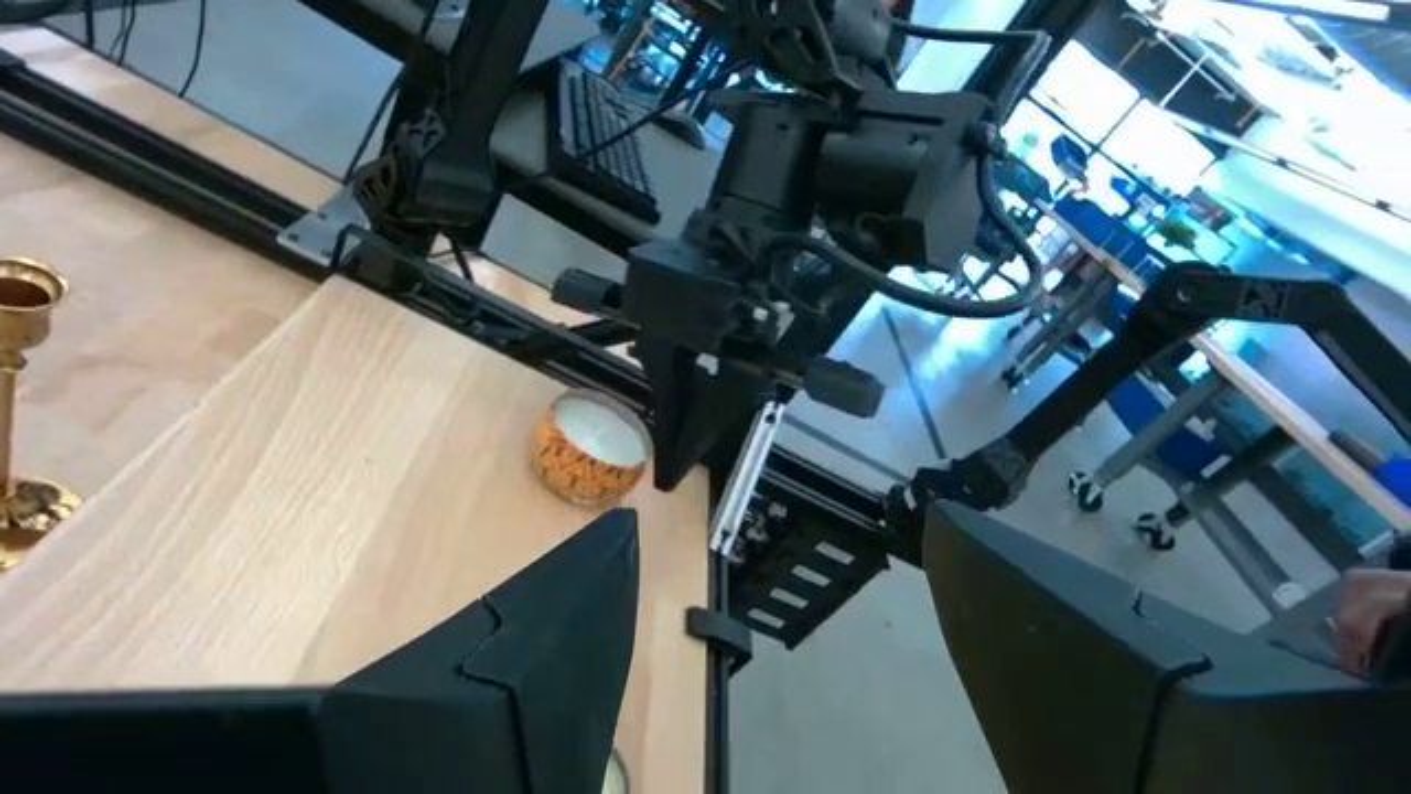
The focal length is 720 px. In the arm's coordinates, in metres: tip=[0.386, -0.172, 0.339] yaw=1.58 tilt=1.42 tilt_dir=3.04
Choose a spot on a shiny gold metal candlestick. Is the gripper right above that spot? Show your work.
Shiny gold metal candlestick: at (36, 503)
Spot straight below the gripper: below the picture
Offset right in the picture ≈ -0.212 m
Offset up in the picture ≈ 0.200 m
Picture right, in the arm's axes = (cos(yaw), sin(yaw)) = (cos(1.58), sin(1.58)) = (-0.009, 1.000)
Picture up, in the arm's axes = (-sin(yaw), cos(yaw)) = (-1.000, -0.009)
Move = offset right × picture right + offset up × picture up = -0.212 × (-0.009, 1.000) + 0.200 × (-1.000, -0.009) = (-0.198, -0.214) m
Target = tip + move = (0.386, -0.172) + (-0.198, -0.214) = (0.188, -0.386) m
Length of the move = √((-0.198)² + (-0.214)²) = 0.292 m
Lined up (within 0.02 m)? 0.292 ≥ 0.02, so no
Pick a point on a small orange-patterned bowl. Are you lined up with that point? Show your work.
Small orange-patterned bowl: at (589, 453)
Spot straight below the gripper: below the picture
Offset right in the picture ≈ 0.013 m
Offset up in the picture ≈ 0.211 m
Picture right, in the arm's axes = (cos(yaw), sin(yaw)) = (cos(1.58), sin(1.58)) = (-0.009, 1.000)
Picture up, in the arm's axes = (-sin(yaw), cos(yaw)) = (-1.000, -0.009)
Move = offset right × picture right + offset up × picture up = 0.013 × (-0.009, 1.000) + 0.211 × (-1.000, -0.009) = (-0.211, 0.011) m
Target = tip + move = (0.386, -0.172) + (-0.211, 0.011) = (0.175, -0.161) m
Length of the move = √((-0.211)² + 0.011²) = 0.211 m
Lined up (within 0.02 m)? 0.211 ≥ 0.02, so no
